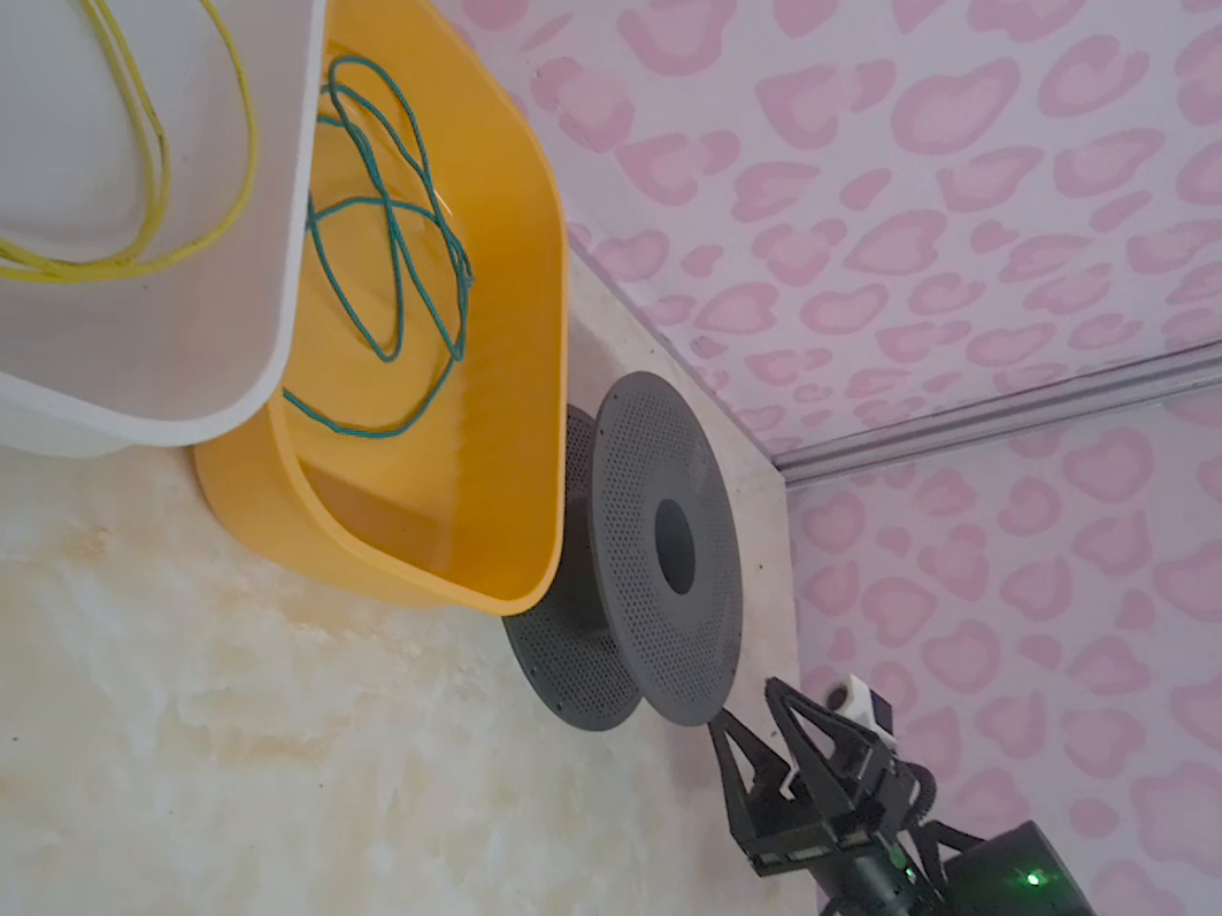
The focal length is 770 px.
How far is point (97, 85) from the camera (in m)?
0.272
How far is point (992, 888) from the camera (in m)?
0.449
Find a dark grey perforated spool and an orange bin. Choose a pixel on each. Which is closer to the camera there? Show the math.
Dark grey perforated spool: at (684, 607), depth ≈ 46.3 cm
Orange bin: at (423, 516), depth ≈ 37.7 cm
Compare the depths: 37.7 < 46.3
Closer to the camera: orange bin
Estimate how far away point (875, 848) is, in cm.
45.0
